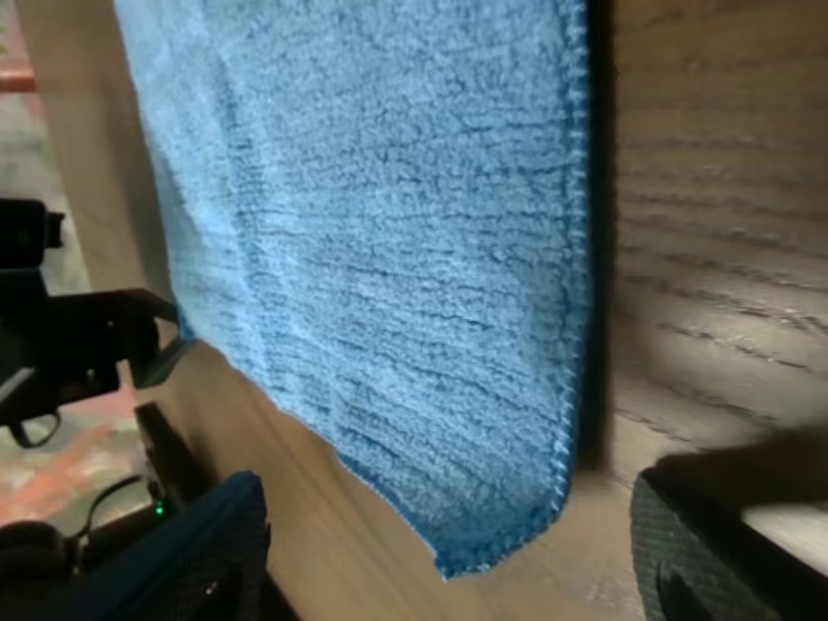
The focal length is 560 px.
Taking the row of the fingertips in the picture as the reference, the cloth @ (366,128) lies above it.
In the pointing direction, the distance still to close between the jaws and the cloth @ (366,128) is 6.1 centimeters.
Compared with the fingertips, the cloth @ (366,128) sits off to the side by 1.8 centimeters to the left.
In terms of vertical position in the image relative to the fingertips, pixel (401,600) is further down.
